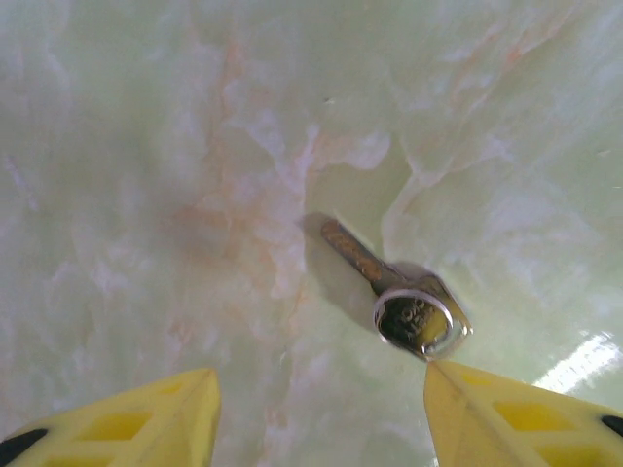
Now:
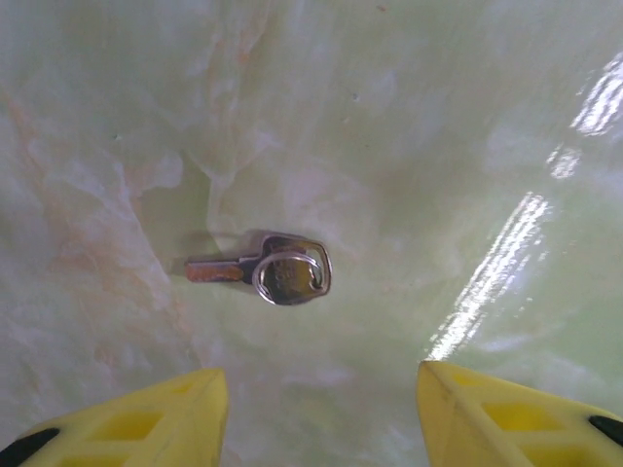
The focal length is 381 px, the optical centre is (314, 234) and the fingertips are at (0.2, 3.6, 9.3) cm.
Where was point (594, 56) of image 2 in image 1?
out of view
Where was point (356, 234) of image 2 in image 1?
[558, 281]
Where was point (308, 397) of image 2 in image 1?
[400, 456]
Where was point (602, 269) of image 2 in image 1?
out of view
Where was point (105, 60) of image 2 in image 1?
[358, 22]
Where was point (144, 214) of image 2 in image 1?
[315, 189]
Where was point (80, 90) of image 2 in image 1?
[314, 44]
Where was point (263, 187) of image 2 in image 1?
[470, 197]
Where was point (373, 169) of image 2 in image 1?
[612, 215]
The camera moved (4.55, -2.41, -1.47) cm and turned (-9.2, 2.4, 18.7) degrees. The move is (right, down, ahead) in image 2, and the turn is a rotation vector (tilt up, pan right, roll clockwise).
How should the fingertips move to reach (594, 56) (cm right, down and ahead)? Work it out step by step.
Match in image 1: out of view, so can't triangulate
Depth ≈ 8.5 cm
Right of the camera = (x - centre x) × depth / focal length = (594 - 314) × 8.5 / 381 = 6.2 cm
Down from the camera = (y - centre y) × depth / focal length = (56 - 234) × 8.5 / 381 = -4.0 cm
From the fingertips = (right, down, depth) - fingertips = (6.2, -4.0, 8.5) - (0.2, 3.6, 9.3) = (6.0, -7.6, -0.8) cm
Would closing now pinch that exact spot? no
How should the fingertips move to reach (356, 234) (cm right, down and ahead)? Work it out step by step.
Match in image 1: (558, 281)
Lens distortion: small
Corrected for the turn = (558, 281) rotated by (9.2, -2.4, -18.7) degrees = (531, 143)
Disparity in x = 531 - 356 = 175 px
Pixels from centre = 531 - 314 = 217 px
Depth = (focal length × move right - pixels from centre × move ahead) / disparity = (381 × 4.55 - 217 × (-1.47)) / 175 = (1733.55 - (-318.99)) / 175 = 2052.54 / 175 = 11.7 cm
Right of the camera = (x - centre x) × depth / focal length = (356 - 314) × 11.7 / 381 = 1.3 cm
Down from the camera = (y - centre y) × depth / focal length = (234 - 234) × 11.7 / 381 = 0.0 cm
From the fingertips = (right, down, depth) - fingertips = (1.3, 0.0, 11.7) - (0.2, 3.6, 9.3) = (1.1, -3.6, 2.4) cm
Would closing now pinch that exact spot? no
